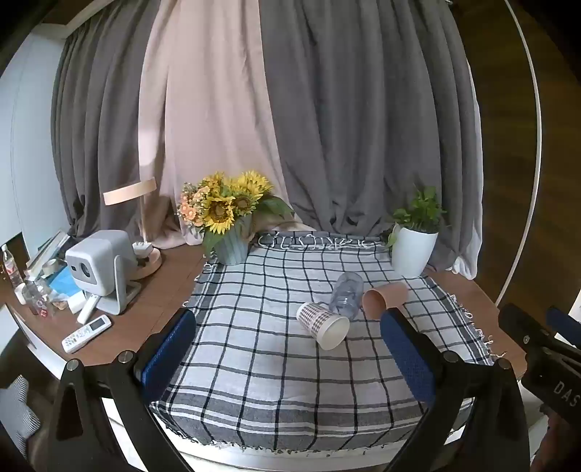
Question: how wide the checked paper cup located at (327, 326) is?
A. 59 mm B. 117 mm
Answer: A

Question: whats closer to the camera the checked paper cup located at (327, 326) or the white plant pot located at (412, 249)
A. the white plant pot B. the checked paper cup
Answer: B

Question: What's the camera's distance to the checked cloth located at (253, 381)?
A. 331 mm B. 196 mm
Answer: A

